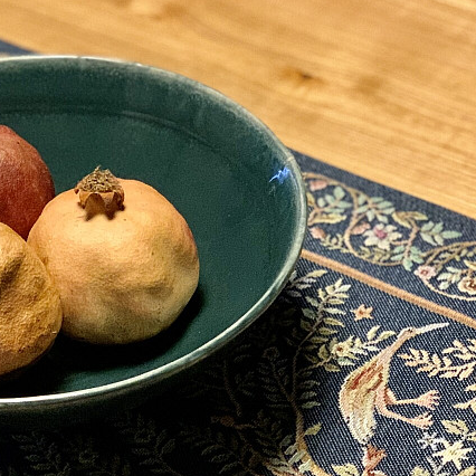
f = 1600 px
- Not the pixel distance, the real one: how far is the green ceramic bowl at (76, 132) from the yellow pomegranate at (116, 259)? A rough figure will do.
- Approx. 0.15 m
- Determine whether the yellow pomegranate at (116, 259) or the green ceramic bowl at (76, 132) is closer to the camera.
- The yellow pomegranate
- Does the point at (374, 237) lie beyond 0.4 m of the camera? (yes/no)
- Yes
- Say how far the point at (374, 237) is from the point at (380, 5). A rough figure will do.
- Approx. 0.26 m
